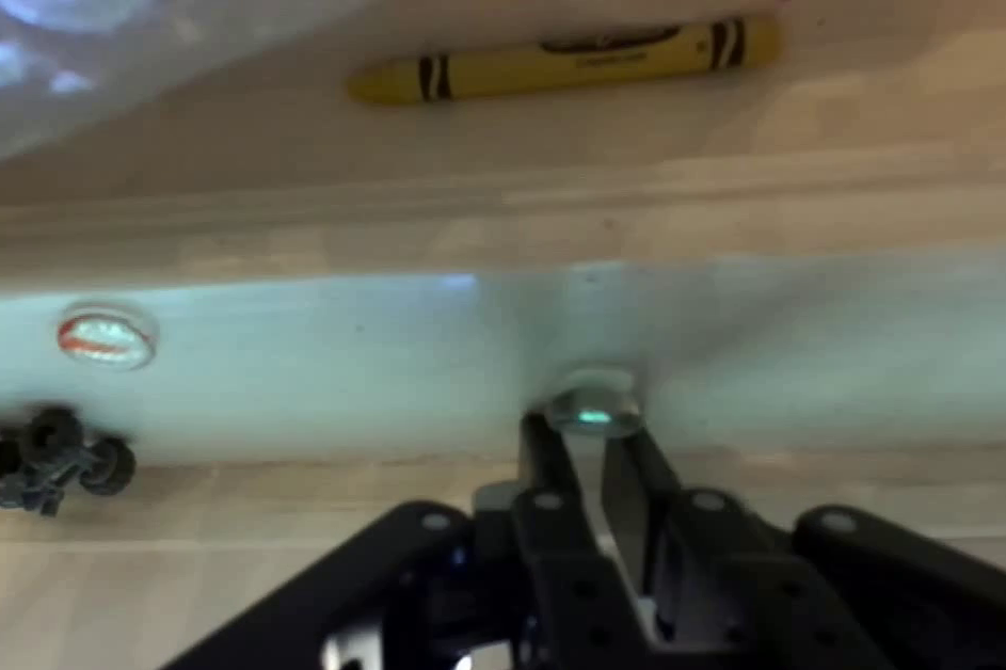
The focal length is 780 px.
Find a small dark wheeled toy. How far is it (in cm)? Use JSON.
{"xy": [18, 467], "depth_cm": 17.2}
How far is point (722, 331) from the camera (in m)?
0.131
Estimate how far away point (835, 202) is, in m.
0.115
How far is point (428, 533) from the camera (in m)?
0.116
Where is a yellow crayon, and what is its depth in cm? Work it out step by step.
Position in the image: (734, 44)
Edge pixels: (348, 88), (779, 38)
Span in the image = √((779 − 348)² + (88 − 38)²) = 434 px
Actual span ≈ 9.0 cm
Depth = focal length × actual span / span in the image = 780 × 9.0 / 434 = 16.2 cm
